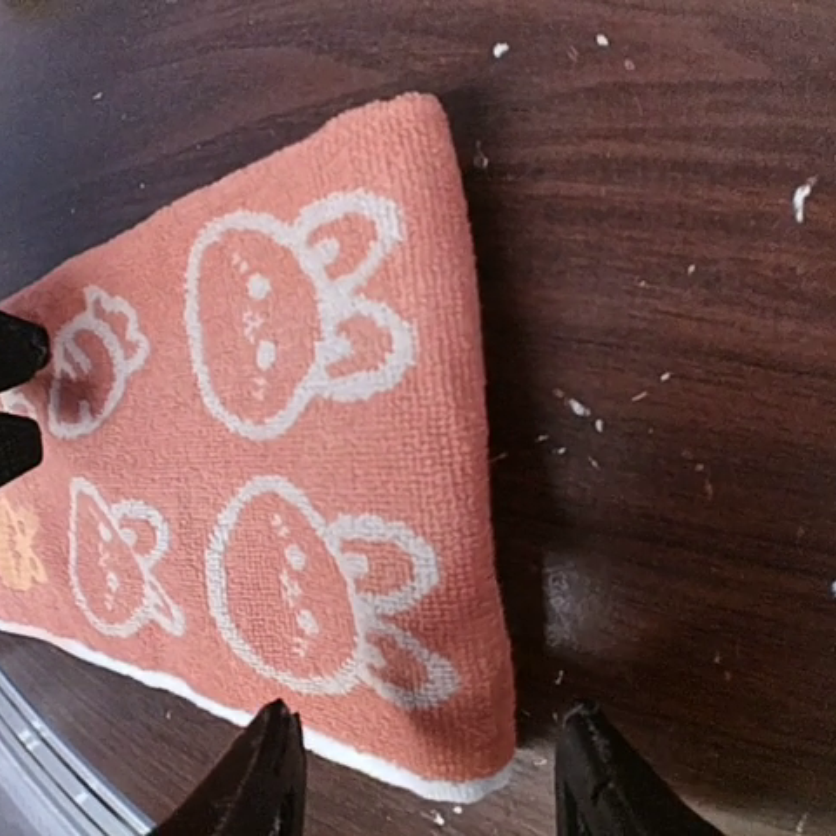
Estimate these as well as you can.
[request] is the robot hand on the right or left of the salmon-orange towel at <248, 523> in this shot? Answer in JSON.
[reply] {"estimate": "right"}
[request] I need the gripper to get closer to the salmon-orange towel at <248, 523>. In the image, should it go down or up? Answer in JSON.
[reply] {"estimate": "up"}
